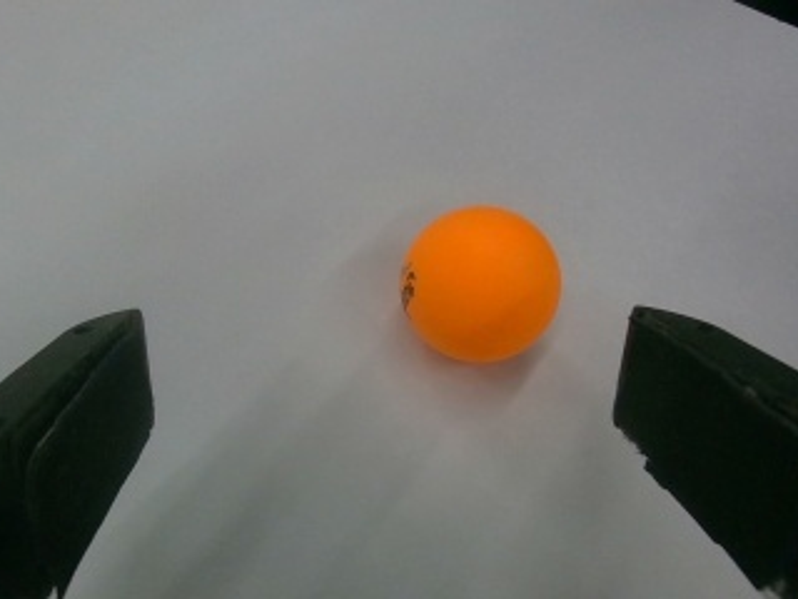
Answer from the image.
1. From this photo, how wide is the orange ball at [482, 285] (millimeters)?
About 38 millimeters
